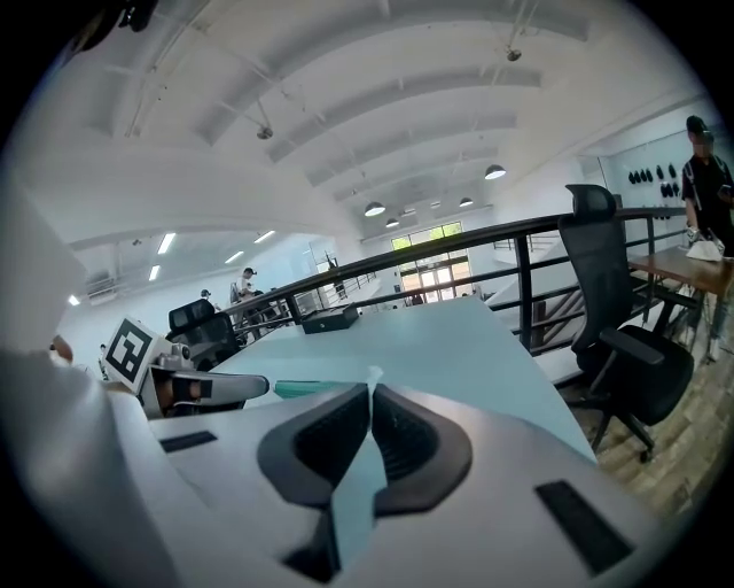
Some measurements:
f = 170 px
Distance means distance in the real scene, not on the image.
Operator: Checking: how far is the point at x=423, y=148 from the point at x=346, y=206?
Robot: About 319.7 cm.
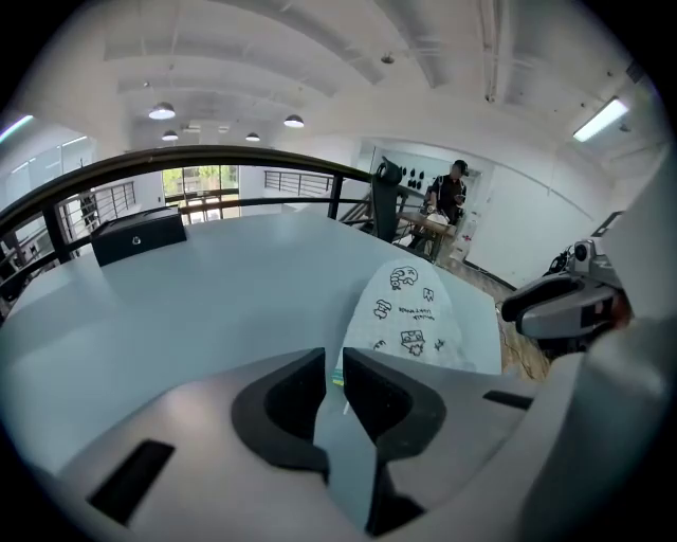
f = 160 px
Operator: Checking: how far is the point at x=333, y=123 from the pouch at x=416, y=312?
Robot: About 584.7 cm.
